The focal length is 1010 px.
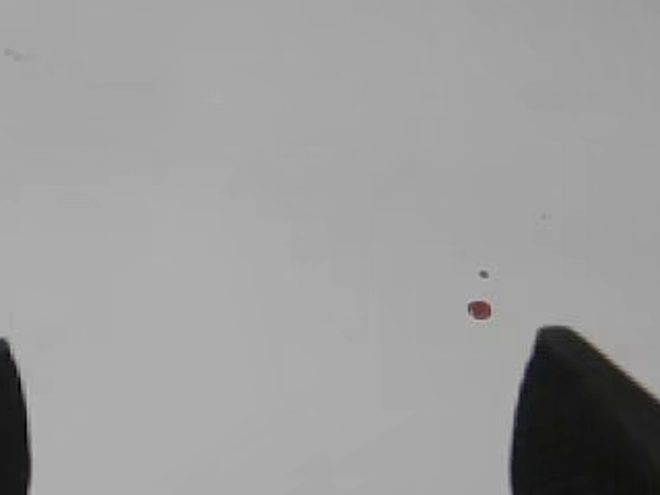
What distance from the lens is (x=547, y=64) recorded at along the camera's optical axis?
19.38 inches

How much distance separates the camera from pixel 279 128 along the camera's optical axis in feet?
1.47

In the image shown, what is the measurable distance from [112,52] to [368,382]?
200mm

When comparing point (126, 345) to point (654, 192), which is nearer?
point (126, 345)

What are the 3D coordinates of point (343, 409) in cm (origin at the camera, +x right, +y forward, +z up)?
(0.5, 37.1, -5.9)

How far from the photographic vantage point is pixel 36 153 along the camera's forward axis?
42.2 centimetres

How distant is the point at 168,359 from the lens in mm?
373

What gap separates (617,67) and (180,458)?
290 mm

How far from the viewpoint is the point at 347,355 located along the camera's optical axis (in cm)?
38.4

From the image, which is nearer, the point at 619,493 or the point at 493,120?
the point at 619,493

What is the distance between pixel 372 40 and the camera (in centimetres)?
48.9

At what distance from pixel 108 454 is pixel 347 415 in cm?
8.6

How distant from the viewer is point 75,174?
418mm

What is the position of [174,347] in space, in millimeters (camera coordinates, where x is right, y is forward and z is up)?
(-58, 376, -37)

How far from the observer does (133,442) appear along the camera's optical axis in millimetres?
353

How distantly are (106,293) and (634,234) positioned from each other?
8.72 inches

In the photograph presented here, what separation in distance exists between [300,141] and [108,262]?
0.10m

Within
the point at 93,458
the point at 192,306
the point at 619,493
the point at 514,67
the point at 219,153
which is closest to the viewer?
the point at 619,493

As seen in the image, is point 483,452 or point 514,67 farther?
point 514,67

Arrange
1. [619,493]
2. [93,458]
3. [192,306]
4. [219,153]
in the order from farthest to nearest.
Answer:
[219,153], [192,306], [93,458], [619,493]

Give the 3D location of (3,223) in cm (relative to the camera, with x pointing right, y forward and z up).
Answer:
(-13.0, 39.9, 0.9)

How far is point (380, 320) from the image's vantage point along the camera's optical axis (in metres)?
0.39
